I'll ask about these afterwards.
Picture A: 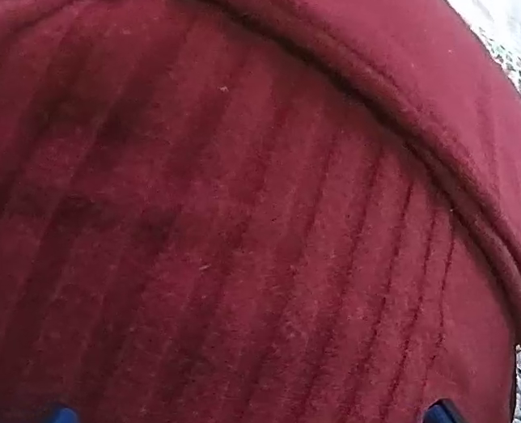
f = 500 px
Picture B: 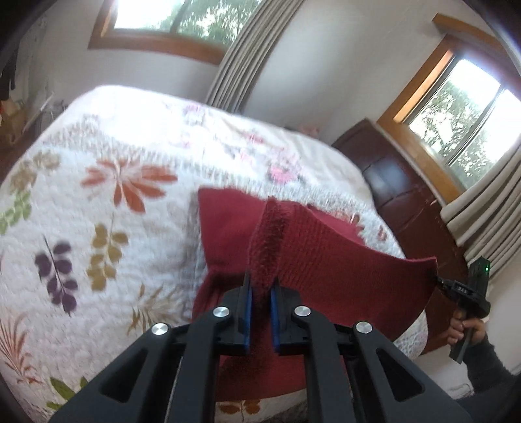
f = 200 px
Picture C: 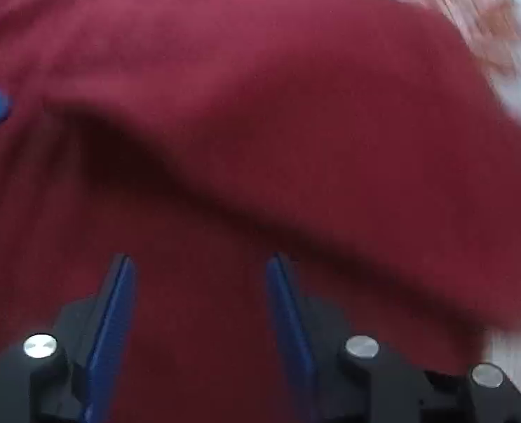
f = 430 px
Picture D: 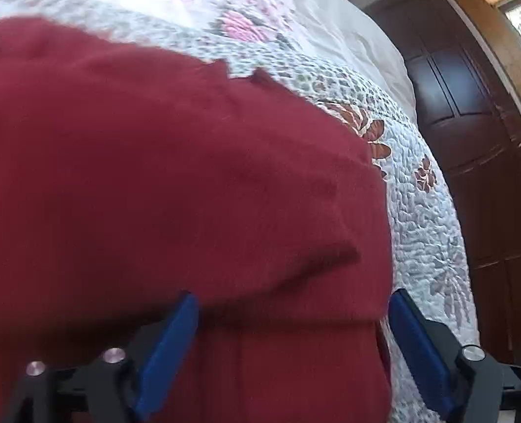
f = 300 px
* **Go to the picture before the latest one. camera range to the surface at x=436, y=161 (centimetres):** 23.3
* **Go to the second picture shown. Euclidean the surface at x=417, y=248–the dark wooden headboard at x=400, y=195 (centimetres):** 38.9
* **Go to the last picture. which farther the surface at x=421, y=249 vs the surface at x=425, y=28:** surface at x=425, y=28
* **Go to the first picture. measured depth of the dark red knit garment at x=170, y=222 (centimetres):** 15.0
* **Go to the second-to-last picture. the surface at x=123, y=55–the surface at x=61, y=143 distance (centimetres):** 6.4
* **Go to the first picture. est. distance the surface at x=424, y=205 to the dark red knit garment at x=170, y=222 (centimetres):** 12.4
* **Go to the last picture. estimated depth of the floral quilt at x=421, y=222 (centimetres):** 47.2
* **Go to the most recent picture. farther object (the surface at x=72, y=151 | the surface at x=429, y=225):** surface at x=429, y=225
